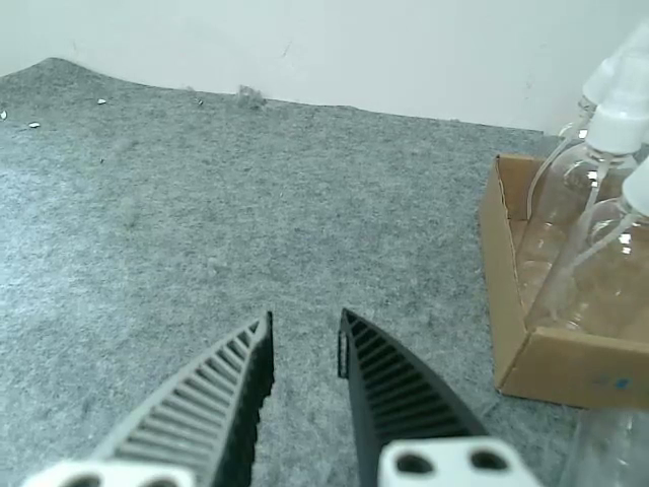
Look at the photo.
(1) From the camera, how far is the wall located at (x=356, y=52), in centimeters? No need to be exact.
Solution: 45 cm
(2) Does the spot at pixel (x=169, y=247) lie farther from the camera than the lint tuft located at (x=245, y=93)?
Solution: no
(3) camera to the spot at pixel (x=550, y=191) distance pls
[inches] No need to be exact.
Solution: 10 in
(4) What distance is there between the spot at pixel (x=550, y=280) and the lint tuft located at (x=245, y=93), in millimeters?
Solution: 354 mm
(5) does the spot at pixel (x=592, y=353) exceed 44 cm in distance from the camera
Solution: no
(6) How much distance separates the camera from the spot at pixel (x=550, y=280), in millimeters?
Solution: 269 mm
